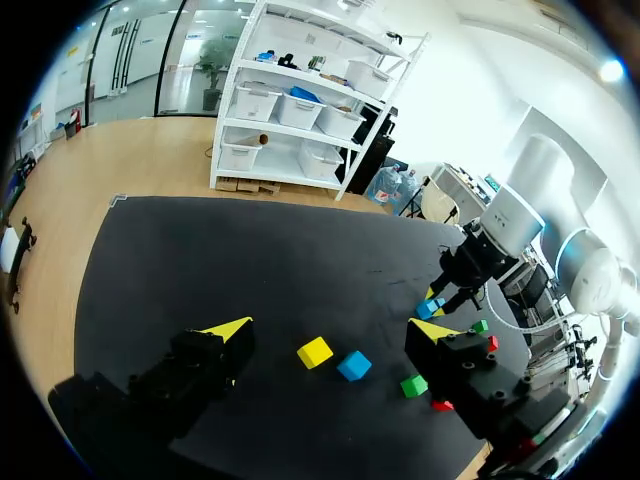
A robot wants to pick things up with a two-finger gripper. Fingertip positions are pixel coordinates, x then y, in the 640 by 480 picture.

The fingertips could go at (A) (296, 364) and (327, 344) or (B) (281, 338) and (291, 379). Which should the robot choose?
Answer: A

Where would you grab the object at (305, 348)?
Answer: [[307, 326], [321, 383]]

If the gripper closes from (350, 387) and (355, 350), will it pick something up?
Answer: Yes

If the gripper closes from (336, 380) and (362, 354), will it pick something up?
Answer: Yes

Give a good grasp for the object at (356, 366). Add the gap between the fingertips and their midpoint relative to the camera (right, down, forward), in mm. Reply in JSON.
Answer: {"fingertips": [[339, 347], [362, 385]], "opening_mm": 67, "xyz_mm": [30, 171, 257]}

